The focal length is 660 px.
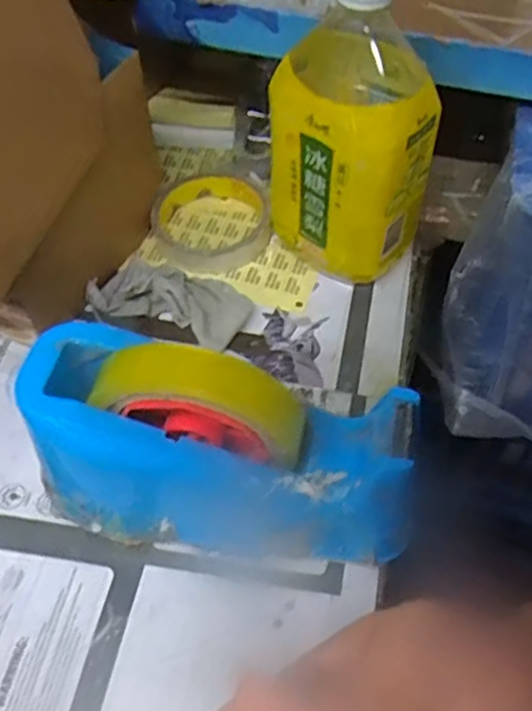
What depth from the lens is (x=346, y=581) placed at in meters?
0.358

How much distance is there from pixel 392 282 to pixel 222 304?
0.413 feet

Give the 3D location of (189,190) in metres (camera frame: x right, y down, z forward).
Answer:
(-0.060, -0.131, 0.542)

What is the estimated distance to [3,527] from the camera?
38.4cm

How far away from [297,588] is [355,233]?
226mm

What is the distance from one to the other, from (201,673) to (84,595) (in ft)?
0.242

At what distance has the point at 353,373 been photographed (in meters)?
0.442

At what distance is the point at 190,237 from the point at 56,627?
292mm

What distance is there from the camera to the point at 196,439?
1.041 feet

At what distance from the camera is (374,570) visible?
0.356m

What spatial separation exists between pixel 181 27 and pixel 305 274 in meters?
0.185

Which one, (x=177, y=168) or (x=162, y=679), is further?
(x=177, y=168)

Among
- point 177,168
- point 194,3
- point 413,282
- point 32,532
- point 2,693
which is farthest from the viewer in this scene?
point 177,168

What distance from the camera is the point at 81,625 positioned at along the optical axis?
13.68 inches

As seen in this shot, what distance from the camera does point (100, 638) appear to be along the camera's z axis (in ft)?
1.133

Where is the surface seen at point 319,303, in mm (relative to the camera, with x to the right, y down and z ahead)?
(39, -37, 476)

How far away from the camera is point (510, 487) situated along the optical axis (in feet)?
2.321

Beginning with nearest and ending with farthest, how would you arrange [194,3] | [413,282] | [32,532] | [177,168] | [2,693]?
[2,693], [32,532], [194,3], [413,282], [177,168]

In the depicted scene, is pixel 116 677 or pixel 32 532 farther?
pixel 32 532

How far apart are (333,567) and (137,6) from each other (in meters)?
0.380

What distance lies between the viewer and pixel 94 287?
0.467 meters

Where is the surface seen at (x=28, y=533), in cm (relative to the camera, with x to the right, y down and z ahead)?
(-13.2, 10.0, 38.0)

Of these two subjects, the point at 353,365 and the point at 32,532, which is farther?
the point at 353,365
